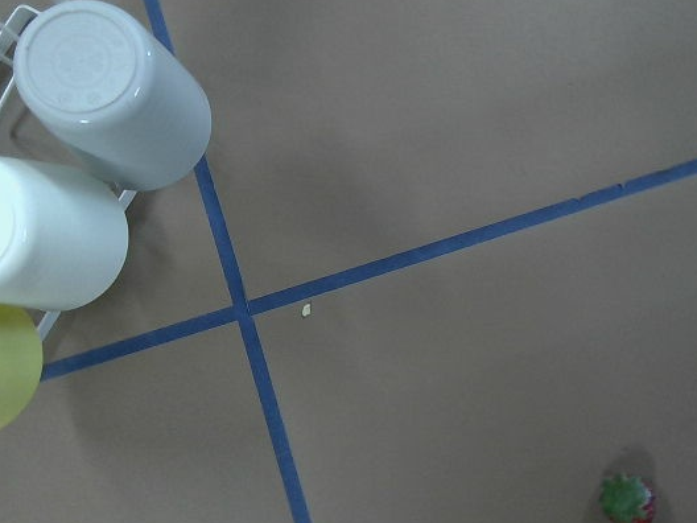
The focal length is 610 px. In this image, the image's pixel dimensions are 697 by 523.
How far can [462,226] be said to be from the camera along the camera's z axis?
0.405m

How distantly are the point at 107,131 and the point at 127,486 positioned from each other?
229mm

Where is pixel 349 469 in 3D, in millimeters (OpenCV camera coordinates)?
(1, 130, 386)

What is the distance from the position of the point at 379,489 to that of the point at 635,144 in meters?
0.285

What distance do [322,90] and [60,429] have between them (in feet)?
0.901

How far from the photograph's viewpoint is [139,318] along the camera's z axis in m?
0.400

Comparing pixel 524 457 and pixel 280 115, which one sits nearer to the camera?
pixel 524 457

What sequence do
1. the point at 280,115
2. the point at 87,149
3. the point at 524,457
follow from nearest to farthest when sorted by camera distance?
the point at 87,149
the point at 524,457
the point at 280,115

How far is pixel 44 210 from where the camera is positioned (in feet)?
0.859

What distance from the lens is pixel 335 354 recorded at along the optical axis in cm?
39.5

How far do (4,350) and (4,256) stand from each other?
0.071 meters

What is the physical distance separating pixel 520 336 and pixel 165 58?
266mm

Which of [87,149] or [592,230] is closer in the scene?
[87,149]

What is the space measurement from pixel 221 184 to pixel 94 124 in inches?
5.88

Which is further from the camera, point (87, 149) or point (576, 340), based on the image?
point (576, 340)

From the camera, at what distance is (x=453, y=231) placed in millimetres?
405

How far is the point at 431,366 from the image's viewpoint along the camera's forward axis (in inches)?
15.50

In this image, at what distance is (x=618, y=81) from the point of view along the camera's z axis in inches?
16.43

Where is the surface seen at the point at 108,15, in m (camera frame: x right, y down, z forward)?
(-0.101, -0.104, 0.262)

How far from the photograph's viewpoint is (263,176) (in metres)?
0.411

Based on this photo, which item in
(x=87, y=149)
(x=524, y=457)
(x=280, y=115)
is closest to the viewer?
(x=87, y=149)

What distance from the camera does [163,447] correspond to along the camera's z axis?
0.389 m

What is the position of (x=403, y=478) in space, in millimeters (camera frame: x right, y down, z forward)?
(34, 136, 385)
